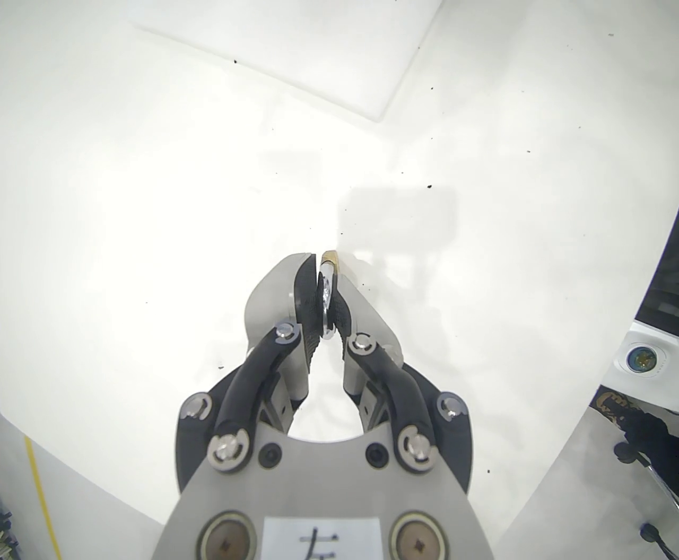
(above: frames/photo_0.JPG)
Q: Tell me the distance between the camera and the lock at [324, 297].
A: 4.5 inches
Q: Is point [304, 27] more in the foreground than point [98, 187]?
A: Yes
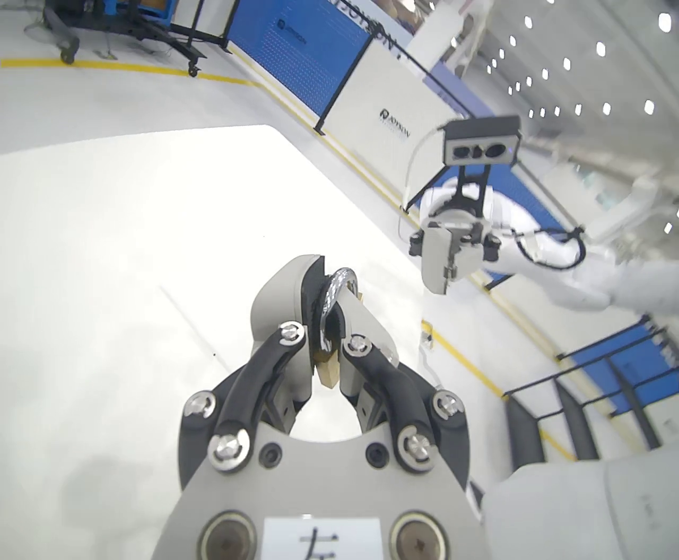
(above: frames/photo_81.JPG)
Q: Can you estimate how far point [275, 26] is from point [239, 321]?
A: 140.1 inches
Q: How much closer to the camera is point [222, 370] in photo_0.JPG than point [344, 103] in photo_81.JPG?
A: 100.4 inches
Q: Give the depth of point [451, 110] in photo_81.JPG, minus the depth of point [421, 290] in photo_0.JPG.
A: 91.9 inches
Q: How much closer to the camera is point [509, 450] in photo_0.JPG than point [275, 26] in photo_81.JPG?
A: 92.1 inches
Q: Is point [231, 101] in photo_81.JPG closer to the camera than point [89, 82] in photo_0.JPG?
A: No
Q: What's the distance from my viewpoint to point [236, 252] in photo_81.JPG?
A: 13.9 inches
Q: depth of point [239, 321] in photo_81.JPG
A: 11.8 inches
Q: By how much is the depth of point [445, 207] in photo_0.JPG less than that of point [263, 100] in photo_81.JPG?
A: 97.5 inches
